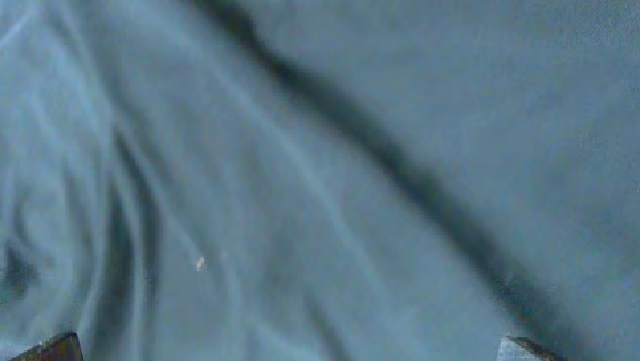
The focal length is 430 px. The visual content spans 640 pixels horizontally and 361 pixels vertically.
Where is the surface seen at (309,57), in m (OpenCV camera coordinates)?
(-0.005, -0.058, 0.206)

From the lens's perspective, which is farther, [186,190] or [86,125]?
[86,125]

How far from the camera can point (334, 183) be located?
0.700 feet

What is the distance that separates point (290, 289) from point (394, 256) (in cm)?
6.4

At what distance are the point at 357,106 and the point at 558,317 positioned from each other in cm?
12.5

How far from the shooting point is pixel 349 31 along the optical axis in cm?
19.6

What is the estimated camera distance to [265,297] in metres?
0.246

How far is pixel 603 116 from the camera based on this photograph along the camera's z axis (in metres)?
0.163

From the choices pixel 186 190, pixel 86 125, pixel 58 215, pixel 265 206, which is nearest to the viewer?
pixel 265 206

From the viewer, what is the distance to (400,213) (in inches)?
7.96

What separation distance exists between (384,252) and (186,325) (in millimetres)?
152

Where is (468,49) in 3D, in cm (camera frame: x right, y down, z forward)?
(5.9, -5.2, 17.7)

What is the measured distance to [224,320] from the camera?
263 mm

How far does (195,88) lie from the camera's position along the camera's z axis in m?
0.237

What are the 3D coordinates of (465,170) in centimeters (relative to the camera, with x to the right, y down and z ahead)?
(6.2, -0.4, 18.7)

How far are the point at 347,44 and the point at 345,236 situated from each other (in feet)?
0.301

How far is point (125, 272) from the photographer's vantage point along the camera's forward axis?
0.964 ft

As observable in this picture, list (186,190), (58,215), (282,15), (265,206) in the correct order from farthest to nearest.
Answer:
1. (58,215)
2. (186,190)
3. (265,206)
4. (282,15)

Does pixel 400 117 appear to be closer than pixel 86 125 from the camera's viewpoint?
Yes

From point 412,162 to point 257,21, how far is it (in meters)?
0.102

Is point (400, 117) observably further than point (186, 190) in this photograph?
No

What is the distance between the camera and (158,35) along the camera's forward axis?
0.241 metres

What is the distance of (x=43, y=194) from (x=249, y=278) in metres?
0.190
